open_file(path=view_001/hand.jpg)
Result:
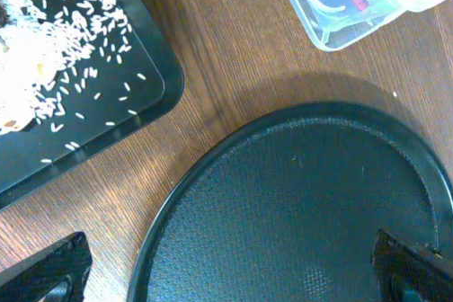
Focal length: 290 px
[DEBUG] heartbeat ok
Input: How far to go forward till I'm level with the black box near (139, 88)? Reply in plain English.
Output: 152 mm along the approach axis.
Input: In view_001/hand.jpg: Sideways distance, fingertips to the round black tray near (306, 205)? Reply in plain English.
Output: Looks like 70 mm right.
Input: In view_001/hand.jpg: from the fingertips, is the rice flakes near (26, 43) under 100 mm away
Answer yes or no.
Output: no
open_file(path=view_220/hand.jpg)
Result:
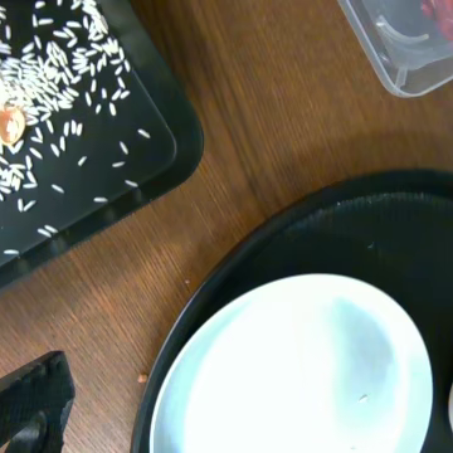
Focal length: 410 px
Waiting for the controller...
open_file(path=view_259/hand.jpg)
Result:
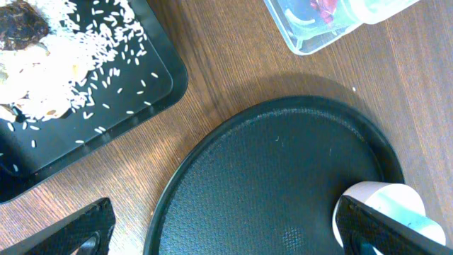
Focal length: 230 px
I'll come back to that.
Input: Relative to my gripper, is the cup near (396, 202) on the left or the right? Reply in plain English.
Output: My answer: right.
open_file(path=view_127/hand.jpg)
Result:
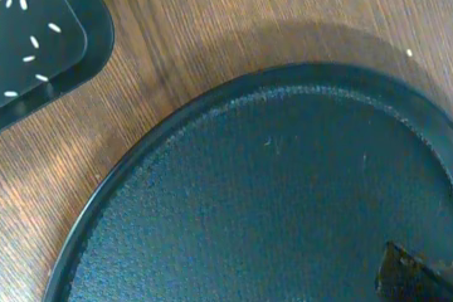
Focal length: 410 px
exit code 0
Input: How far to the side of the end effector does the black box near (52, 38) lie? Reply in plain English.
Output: Roughly 73 mm left for the black box near (52, 38).
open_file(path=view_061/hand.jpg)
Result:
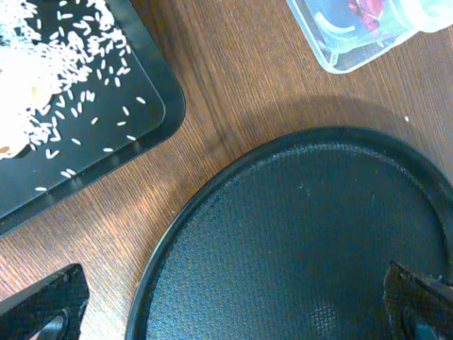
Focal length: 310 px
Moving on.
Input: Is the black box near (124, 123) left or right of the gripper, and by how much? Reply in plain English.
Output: It comes to 83 mm left.
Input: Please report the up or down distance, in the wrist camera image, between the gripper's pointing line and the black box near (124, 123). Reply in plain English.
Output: Moving 4 mm up aligns it.
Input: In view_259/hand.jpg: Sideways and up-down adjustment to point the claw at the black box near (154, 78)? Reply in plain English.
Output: 72 mm left and 17 mm up should do it.
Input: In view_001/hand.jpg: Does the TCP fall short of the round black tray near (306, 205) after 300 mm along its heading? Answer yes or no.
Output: no
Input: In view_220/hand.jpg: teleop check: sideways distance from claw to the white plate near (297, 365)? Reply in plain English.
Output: Just about 16 mm right.
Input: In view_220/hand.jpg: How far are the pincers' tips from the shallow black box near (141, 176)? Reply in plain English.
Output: Distance is 164 mm.
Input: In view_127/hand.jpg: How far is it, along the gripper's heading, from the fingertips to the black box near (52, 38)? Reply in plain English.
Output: 153 mm ahead.
